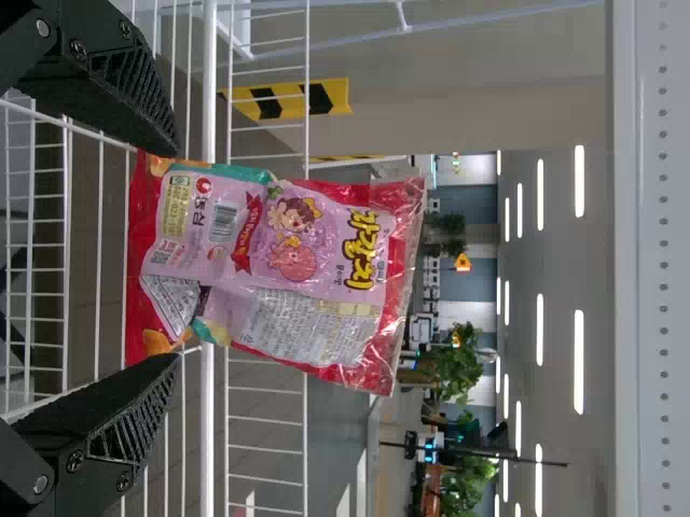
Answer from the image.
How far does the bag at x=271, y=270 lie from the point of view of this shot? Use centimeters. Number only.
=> 29.0
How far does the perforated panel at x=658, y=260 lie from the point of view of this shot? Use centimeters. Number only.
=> 30.8
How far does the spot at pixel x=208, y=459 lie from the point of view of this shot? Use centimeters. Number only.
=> 39.2
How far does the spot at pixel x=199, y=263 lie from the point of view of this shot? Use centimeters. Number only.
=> 29.0
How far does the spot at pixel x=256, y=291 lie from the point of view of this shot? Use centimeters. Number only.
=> 28.7
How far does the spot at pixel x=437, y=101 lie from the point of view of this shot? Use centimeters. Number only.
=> 143.4
